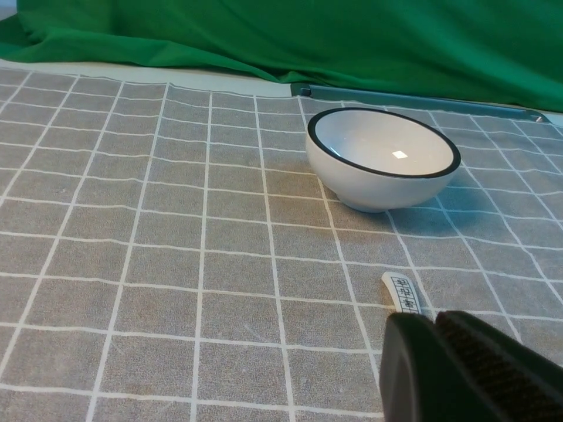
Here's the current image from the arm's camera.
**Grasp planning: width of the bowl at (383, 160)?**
Around 0.10 m.

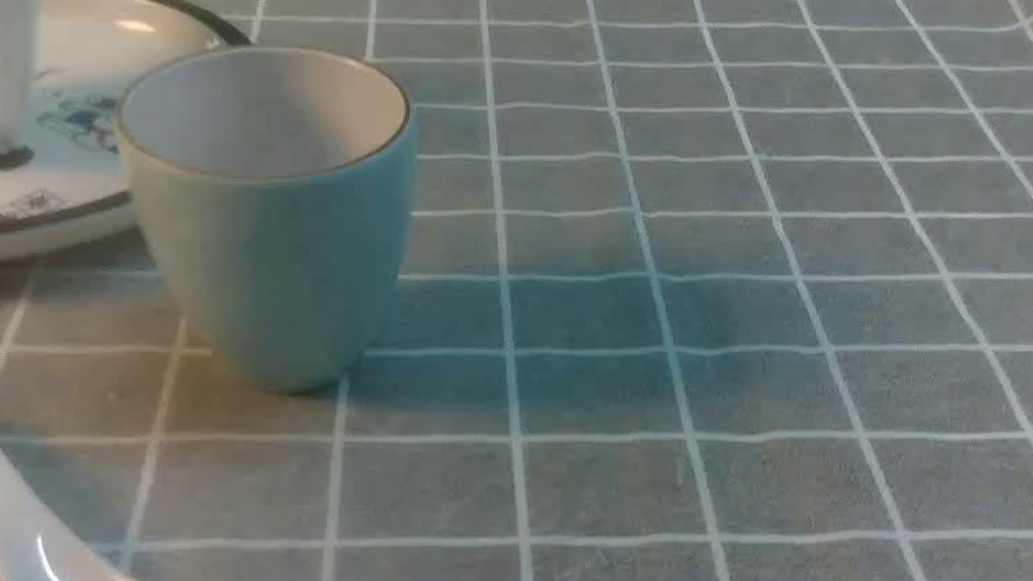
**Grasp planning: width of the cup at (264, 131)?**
Around 0.07 m.

